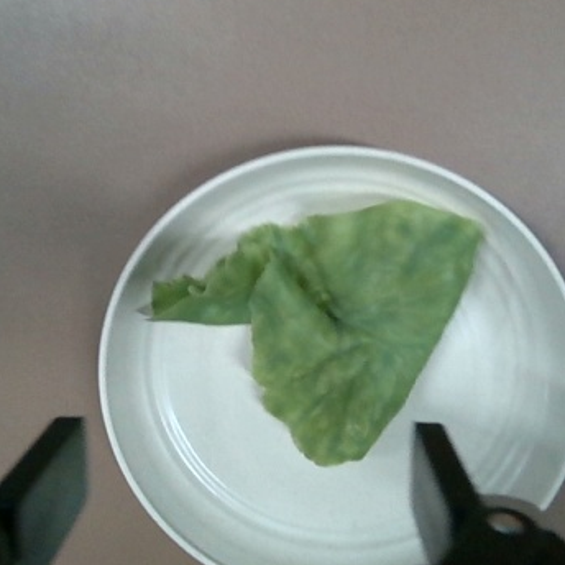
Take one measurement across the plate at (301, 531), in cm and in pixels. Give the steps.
True span ≈ 19.7 cm
Opposite edges: (133, 491), (541, 245)
Span in pixels = sqrt((541 - 133)^2 + (491 - 245)^2) = 476 px
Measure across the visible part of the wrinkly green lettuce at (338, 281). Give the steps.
True span ≈ 9.8 cm
Opposite edges: (253, 377), (410, 202)
Span in pixels = sqrt((410 - 253)^2 + (377 - 202)^2) = 235 px
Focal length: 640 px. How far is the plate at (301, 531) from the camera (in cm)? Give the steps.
Depth = focal length * true span / span in pixels = 640 * 19.7 / 476 = 26.5 cm
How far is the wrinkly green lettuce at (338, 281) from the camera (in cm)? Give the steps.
Depth = focal length * true span / span in pixels = 640 * 9.8 / 235 = 26.7 cm
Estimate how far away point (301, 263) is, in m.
0.257
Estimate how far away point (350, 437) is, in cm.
25.8
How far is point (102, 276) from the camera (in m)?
0.286
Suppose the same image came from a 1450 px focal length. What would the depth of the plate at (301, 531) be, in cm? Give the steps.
Depth = focal length * true span / span in pixels = 1450 * 19.7 / 476 = 60.0 cm
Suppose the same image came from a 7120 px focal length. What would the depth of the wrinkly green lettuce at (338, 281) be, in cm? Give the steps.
Depth = focal length * true span / span in pixels = 7120 * 9.8 / 235 = 296.9 cm
